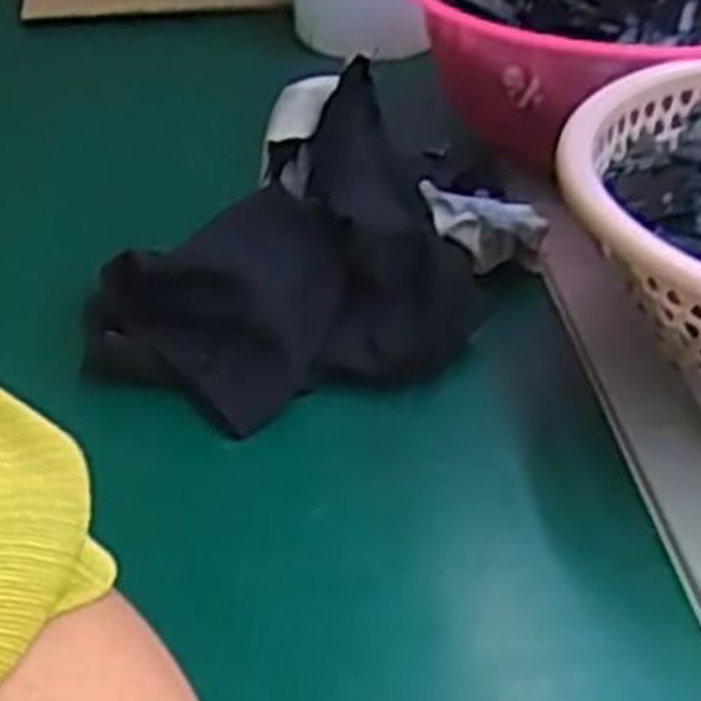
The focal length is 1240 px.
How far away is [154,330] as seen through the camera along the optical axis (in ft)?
1.421

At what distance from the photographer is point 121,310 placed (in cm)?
44.0

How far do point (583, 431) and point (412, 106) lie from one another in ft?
0.787

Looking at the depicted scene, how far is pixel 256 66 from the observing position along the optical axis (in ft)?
2.316

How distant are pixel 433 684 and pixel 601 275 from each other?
218 mm

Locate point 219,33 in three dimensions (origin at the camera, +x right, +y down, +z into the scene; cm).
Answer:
(-7.4, -17.8, 70.7)

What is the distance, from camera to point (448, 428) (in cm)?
41.8

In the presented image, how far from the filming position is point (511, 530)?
379mm

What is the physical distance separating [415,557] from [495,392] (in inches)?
3.22

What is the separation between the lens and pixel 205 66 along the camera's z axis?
716mm

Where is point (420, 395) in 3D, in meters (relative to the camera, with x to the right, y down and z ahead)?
(0.024, 0.016, 0.432)

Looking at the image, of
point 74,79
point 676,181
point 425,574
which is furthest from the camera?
point 74,79

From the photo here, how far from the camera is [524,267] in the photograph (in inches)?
19.36

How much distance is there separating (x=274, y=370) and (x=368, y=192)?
72 millimetres

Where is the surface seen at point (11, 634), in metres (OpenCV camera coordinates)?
(-0.061, 0.051, 0.224)

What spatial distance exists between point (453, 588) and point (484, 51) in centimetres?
23.6

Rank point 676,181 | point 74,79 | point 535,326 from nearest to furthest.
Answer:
point 676,181 → point 535,326 → point 74,79

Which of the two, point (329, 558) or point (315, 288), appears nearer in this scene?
point (329, 558)

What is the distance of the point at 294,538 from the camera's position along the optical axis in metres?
0.381

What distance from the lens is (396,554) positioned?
0.376 metres

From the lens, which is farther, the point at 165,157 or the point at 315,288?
the point at 165,157

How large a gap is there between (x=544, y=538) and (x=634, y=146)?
0.158 m
